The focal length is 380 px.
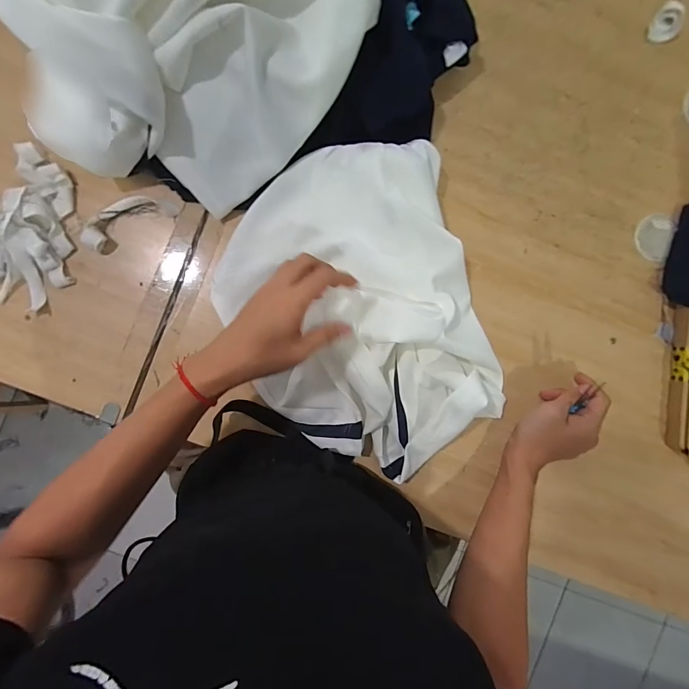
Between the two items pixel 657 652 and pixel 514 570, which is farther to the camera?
pixel 657 652

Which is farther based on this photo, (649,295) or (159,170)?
(649,295)

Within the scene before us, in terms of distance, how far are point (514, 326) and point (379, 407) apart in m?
0.234

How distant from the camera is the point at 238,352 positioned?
0.353 m

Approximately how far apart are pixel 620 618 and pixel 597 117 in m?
1.721

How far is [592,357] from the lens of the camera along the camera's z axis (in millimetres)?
554

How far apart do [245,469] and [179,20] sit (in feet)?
1.542

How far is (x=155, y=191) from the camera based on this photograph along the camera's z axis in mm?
505

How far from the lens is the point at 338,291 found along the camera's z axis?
1.593 ft

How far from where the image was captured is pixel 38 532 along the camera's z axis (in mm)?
309

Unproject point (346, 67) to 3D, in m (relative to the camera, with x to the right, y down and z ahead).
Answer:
(0.002, -0.293, 0.405)

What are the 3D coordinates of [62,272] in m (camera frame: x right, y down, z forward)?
(-0.369, -0.094, 0.501)

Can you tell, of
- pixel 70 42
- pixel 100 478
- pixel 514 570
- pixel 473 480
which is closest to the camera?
pixel 100 478

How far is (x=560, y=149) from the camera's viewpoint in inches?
21.43

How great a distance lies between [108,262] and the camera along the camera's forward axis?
510 millimetres

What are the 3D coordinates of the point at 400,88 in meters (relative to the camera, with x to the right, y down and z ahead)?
(0.068, -0.309, 0.463)

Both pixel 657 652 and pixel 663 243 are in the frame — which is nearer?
pixel 663 243

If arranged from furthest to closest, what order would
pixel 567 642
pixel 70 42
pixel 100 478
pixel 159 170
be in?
pixel 567 642, pixel 159 170, pixel 70 42, pixel 100 478

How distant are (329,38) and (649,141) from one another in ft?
1.586

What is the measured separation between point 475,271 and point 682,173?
340 millimetres

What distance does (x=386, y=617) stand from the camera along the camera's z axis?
1.144 feet

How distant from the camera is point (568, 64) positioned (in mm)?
540

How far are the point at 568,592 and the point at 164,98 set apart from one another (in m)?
1.826
